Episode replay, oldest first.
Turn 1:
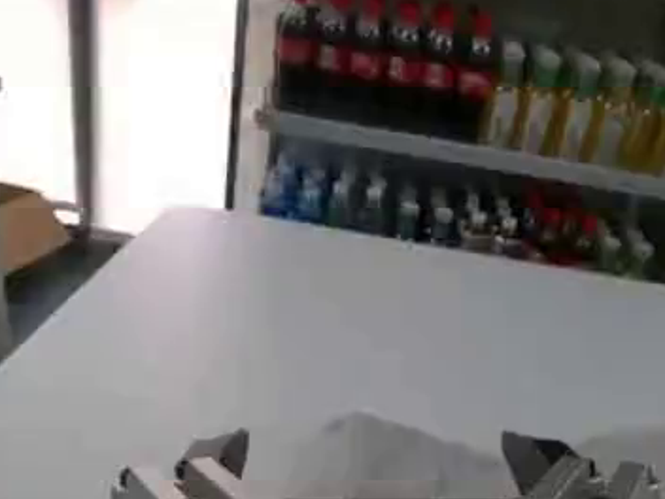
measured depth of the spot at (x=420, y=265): 20.0 in
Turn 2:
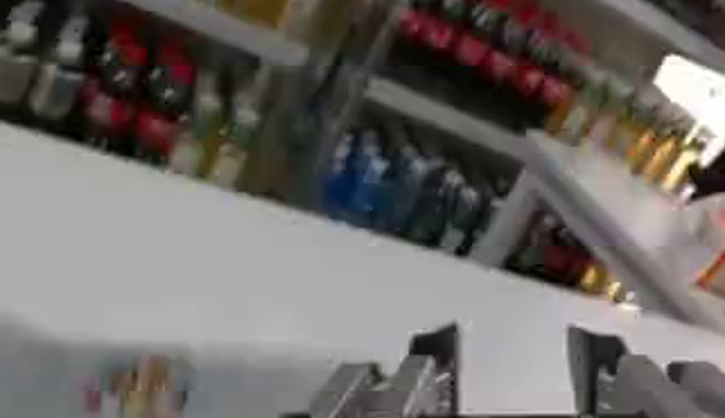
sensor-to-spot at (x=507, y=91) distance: 57.6 in
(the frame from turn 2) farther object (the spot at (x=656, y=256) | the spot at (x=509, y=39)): the spot at (x=509, y=39)
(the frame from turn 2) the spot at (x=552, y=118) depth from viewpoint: 59.9 in
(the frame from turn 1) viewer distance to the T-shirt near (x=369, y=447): 11.8 in
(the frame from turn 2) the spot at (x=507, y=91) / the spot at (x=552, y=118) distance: 5.1 in
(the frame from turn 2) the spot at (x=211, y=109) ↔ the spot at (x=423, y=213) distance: 18.7 in
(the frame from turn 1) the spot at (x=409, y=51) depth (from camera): 49.0 in
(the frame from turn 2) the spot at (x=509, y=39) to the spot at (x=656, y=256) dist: 23.4 in
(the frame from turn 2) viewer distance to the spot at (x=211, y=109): 51.5 in
